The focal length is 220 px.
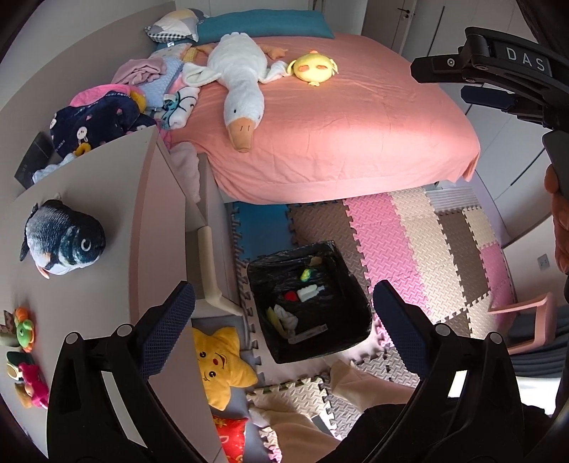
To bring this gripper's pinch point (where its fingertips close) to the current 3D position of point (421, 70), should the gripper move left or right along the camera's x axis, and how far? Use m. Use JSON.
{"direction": "right", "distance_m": 0.086}

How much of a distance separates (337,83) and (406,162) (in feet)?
1.61

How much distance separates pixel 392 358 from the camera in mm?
751

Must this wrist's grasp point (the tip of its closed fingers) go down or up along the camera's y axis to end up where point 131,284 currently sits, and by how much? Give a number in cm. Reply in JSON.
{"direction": "down", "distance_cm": 2.0}

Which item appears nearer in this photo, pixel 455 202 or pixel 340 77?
pixel 340 77

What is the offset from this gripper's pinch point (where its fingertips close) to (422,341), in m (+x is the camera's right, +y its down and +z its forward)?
(0.049, 0.006, -0.072)

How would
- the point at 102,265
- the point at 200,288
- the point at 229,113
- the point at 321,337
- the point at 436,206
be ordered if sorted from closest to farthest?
the point at 102,265, the point at 200,288, the point at 229,113, the point at 321,337, the point at 436,206

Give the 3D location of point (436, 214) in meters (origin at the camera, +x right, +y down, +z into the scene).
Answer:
(0.899, -0.071, 1.079)

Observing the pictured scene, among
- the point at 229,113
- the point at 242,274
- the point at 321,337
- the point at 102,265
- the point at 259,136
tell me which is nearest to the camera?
the point at 102,265

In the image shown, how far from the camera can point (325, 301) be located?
83.9 centimetres

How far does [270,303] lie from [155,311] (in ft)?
2.57

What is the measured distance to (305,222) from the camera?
102.9 cm

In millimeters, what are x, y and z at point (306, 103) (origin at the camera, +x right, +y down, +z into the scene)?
(78, -469, 742)

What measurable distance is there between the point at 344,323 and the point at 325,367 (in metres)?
0.20

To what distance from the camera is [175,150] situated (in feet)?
1.93

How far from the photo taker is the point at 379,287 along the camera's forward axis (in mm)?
100

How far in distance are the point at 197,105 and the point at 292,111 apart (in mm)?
370

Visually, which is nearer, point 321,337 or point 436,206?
point 321,337

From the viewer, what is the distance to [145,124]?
1.492 feet

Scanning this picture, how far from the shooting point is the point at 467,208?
111.8cm

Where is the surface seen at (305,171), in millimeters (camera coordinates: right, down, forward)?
(78, -214, 835)

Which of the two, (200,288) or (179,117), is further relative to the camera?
(179,117)

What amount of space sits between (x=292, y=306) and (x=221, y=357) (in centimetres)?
34.2

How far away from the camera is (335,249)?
29.04 inches

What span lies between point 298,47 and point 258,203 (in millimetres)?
1092

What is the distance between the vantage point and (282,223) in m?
1.03

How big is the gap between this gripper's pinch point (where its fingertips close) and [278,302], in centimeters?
74.1
